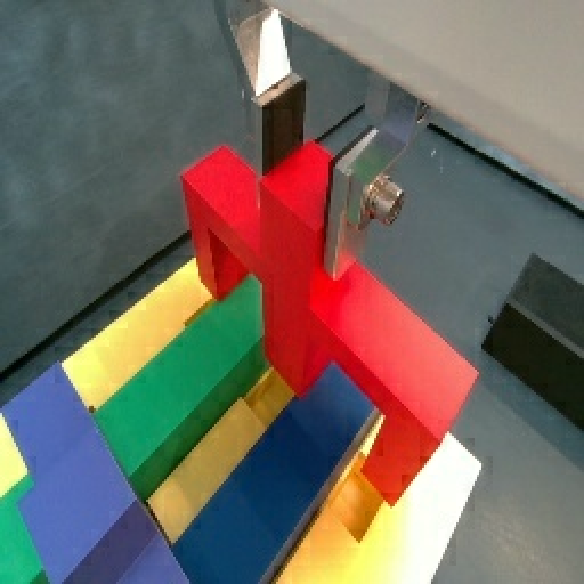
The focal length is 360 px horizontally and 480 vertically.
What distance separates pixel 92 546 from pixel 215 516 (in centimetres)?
6.1

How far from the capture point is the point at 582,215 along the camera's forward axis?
43.6 centimetres

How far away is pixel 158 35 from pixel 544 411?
0.45m

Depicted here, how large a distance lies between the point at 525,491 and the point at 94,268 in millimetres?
383

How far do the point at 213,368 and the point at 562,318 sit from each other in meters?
0.33

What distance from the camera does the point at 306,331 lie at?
16.5cm

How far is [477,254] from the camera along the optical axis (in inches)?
15.54

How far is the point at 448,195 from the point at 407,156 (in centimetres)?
7.4

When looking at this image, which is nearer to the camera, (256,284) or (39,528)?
(39,528)

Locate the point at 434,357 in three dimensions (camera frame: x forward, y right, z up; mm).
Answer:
(143, 60, -19)

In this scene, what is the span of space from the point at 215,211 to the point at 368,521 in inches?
6.82

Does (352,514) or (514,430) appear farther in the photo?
(514,430)

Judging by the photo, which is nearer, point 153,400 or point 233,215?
point 233,215

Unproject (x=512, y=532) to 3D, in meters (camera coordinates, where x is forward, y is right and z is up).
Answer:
(0.250, 0.160, -0.126)

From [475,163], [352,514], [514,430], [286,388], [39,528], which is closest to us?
[39,528]

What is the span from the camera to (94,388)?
0.760 feet

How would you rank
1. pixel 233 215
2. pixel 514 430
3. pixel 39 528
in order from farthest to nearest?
pixel 514 430 → pixel 233 215 → pixel 39 528

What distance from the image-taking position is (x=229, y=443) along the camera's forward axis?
0.712ft

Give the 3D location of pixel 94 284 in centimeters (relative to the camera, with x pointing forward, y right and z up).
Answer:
(32.7, -17.5, 0.7)

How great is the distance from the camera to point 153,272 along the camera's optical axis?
1.181ft

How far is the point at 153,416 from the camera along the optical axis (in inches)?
7.68

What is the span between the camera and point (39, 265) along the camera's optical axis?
303mm

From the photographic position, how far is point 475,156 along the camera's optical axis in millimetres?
496
